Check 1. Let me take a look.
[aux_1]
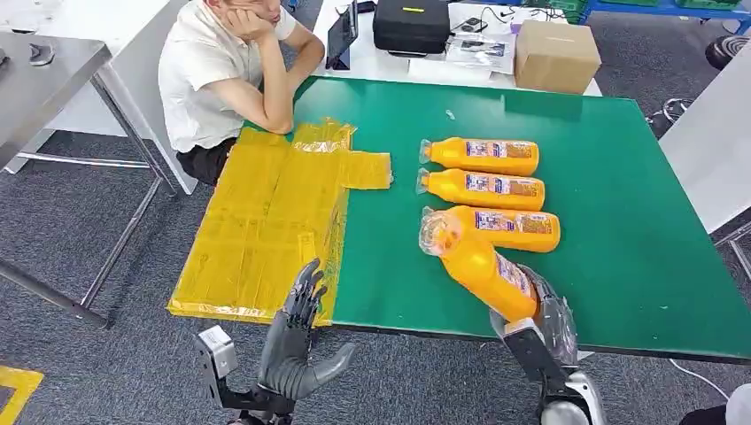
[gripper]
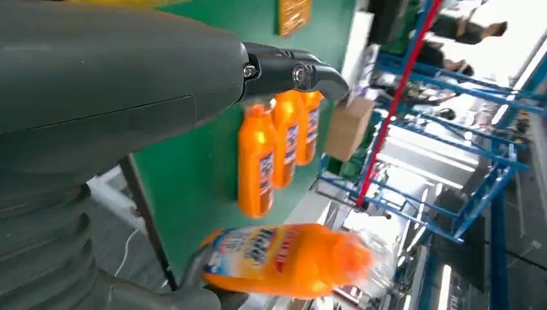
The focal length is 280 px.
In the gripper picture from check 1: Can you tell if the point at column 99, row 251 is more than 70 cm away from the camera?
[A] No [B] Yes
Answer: [B] Yes
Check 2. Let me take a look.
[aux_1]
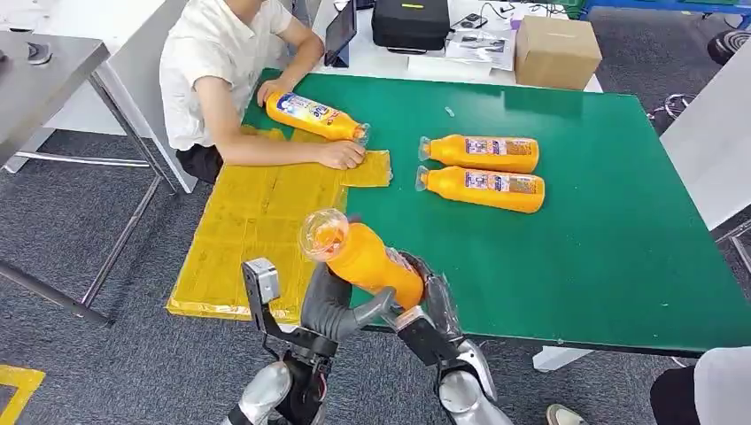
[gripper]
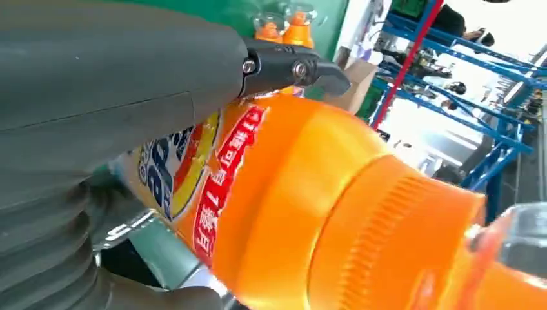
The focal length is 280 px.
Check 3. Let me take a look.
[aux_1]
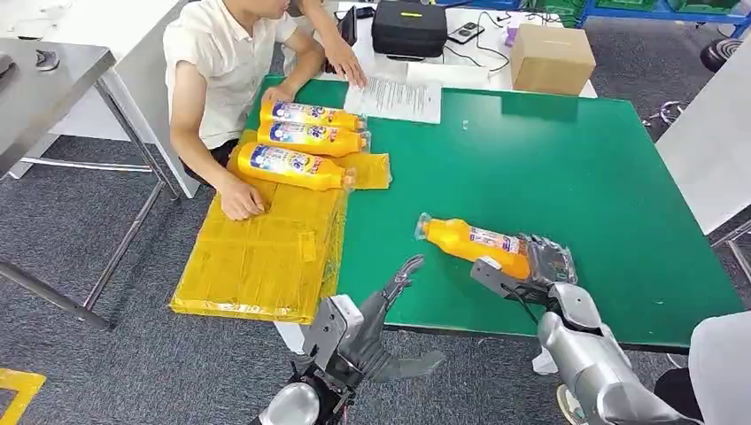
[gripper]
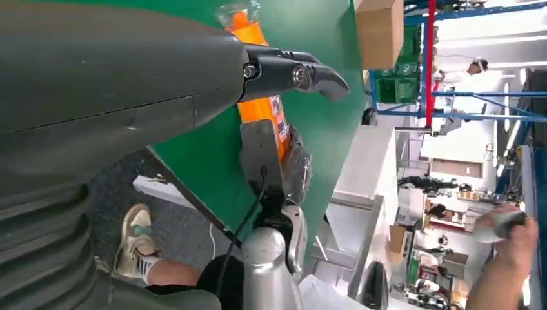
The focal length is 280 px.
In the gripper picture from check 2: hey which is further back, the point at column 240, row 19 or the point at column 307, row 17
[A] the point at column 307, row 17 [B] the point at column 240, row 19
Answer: [A] the point at column 307, row 17
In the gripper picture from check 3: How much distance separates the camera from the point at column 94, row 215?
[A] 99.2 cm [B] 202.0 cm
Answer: [A] 99.2 cm
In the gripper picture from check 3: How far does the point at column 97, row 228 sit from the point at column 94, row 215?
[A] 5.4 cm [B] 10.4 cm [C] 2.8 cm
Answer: [A] 5.4 cm
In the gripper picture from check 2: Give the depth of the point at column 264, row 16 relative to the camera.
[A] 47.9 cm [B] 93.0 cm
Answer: [A] 47.9 cm
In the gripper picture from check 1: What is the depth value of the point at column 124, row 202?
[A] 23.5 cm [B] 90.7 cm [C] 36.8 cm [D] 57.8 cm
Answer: [B] 90.7 cm
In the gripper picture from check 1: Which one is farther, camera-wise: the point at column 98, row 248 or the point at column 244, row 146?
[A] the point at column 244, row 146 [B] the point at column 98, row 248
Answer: [B] the point at column 98, row 248
